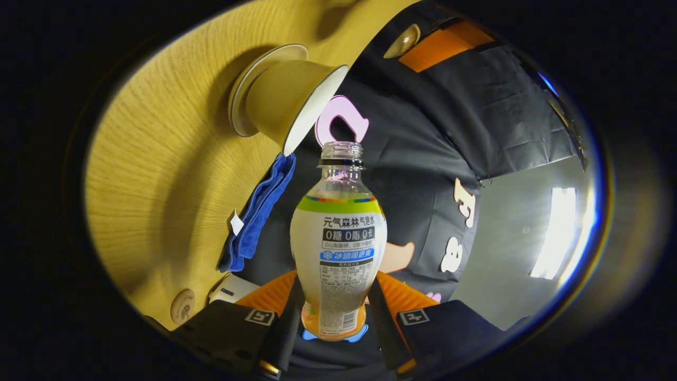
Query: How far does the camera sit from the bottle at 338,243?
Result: 84 mm
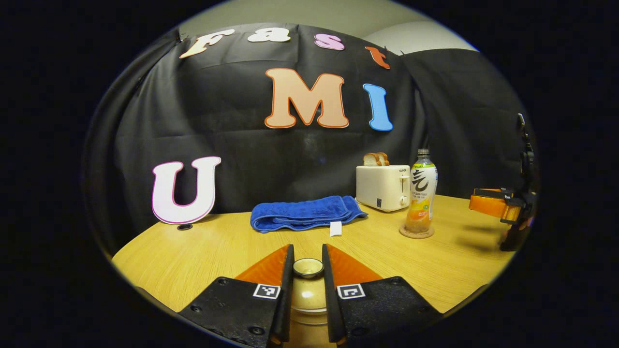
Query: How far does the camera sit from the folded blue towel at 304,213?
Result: 443 mm
